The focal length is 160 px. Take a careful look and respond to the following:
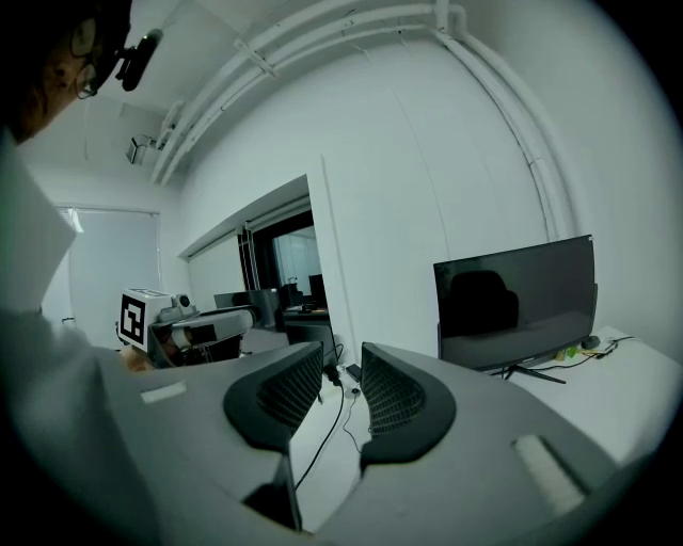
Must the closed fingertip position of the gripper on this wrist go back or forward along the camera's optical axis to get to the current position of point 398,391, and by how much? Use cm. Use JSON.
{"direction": "back", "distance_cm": 3.8}

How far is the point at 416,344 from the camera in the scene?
2.116ft

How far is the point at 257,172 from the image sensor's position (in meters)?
0.934

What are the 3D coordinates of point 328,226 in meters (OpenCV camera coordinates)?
(-0.065, -0.196, 0.746)

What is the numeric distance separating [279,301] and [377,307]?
419mm

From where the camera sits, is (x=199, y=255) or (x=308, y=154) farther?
(x=199, y=255)

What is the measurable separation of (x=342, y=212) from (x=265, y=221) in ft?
2.397

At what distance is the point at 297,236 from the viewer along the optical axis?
1086 millimetres

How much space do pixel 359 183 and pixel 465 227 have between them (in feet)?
1.660

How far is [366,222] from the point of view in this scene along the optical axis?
2.301 feet

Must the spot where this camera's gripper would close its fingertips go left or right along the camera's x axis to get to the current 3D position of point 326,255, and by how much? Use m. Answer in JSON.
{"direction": "left", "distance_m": 0.068}

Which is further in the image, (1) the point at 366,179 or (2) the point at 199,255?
(2) the point at 199,255

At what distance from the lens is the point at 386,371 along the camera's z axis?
0.261 feet

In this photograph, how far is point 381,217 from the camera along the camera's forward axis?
67.6cm

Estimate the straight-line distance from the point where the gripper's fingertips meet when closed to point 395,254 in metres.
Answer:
0.617

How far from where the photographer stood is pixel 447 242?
589 mm

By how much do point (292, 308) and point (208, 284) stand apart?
1163 millimetres

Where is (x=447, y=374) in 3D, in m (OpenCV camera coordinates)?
(0.051, 0.051, 0.061)

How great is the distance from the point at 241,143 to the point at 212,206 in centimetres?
60.0

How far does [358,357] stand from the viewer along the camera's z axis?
29.24 inches

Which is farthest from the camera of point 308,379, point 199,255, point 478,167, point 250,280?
point 199,255

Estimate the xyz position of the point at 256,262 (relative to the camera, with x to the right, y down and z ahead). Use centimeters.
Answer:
(-69.4, -4.2, 122.2)

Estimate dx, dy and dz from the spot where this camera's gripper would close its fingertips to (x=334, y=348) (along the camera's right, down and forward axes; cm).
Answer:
(-2.6, 30.9, 57.5)

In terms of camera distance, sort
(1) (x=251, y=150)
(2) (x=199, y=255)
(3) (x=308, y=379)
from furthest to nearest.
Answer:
(2) (x=199, y=255) > (1) (x=251, y=150) > (3) (x=308, y=379)

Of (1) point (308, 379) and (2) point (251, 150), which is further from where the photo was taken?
(2) point (251, 150)

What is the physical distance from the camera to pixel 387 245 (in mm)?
675

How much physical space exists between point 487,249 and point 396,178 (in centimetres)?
49.0
